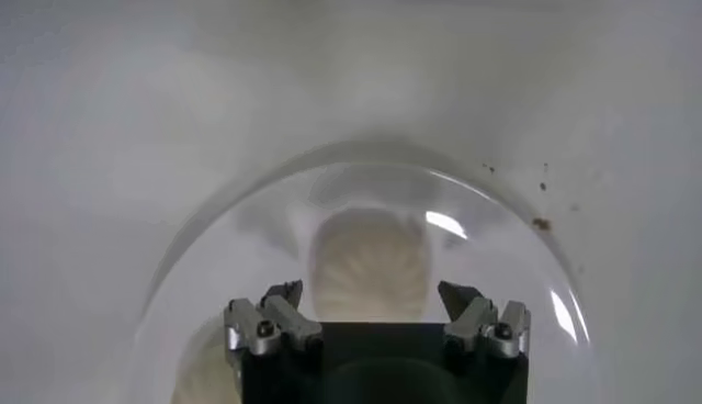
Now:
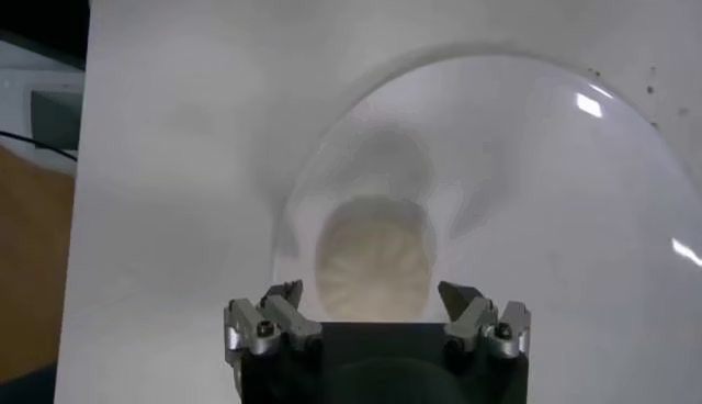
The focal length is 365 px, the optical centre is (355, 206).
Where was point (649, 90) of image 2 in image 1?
[542, 186]
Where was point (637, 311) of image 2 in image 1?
out of view
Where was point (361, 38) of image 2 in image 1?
[241, 132]
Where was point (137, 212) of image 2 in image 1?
out of view
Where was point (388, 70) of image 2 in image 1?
[271, 166]
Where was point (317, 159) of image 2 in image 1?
[179, 273]
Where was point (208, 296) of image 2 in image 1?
out of view
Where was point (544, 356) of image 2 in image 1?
out of view
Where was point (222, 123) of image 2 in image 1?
[81, 225]
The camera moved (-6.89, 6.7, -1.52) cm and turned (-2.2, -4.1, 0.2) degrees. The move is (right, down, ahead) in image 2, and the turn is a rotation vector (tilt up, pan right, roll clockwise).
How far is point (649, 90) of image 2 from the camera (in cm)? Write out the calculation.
Match in image 1: (542, 186)
Lens distortion: small
Corrected for the turn = (542, 186) rotated by (2.2, 4.1, -0.2) degrees = (577, 170)
Shift in y = 170 - 90 = 80 px
Pixels from centre = 170 - 206 = -36 px
Depth = (focal length * move down - pixels from centre * move ahead) / shift = (365 * 6.7 - (-36) * (-1.52)) / 80 = (2445.5 - 54.72) / 80 = 2390.78 / 80 = 29.9 cm
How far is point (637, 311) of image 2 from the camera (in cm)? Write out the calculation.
Match in image 1: out of view, so can't triangulate
Estimated depth: about 27.9 cm
